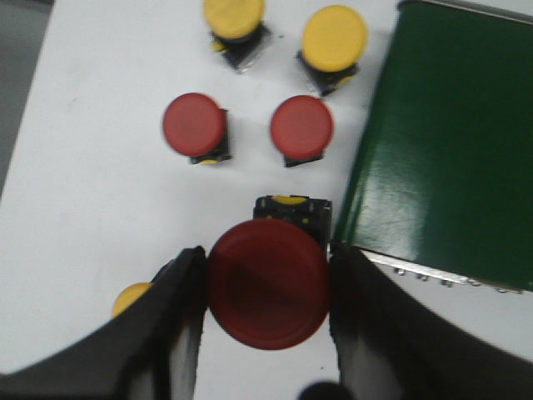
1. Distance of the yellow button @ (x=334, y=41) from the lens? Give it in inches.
Maybe 9.5 inches.
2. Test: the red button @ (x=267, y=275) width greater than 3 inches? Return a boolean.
false
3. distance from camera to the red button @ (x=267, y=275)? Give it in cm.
That's 11.7 centimeters.
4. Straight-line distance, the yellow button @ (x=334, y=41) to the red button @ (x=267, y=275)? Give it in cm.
That's roughly 17.0 centimeters.
